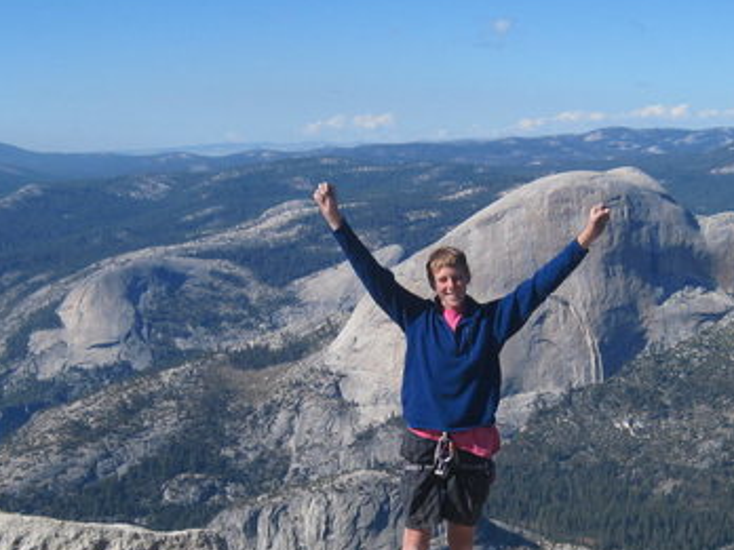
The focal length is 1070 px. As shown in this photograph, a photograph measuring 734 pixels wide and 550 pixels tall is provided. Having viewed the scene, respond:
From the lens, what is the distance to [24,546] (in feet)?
40.1

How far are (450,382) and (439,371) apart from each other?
12cm

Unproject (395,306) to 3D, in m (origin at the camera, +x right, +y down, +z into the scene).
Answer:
(0.25, 0.28, 8.90)

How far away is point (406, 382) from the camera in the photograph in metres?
8.95

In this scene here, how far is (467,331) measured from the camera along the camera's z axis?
341 inches

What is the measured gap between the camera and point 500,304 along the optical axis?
347 inches

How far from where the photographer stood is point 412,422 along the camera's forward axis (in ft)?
28.3

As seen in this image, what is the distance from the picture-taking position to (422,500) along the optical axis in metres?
8.70

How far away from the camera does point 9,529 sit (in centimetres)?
1243

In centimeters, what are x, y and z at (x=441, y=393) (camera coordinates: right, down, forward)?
(62, 97, 860)

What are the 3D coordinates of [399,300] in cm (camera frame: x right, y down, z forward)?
(28, 23, 886)

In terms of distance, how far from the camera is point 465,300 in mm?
8720

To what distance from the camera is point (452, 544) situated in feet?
29.2
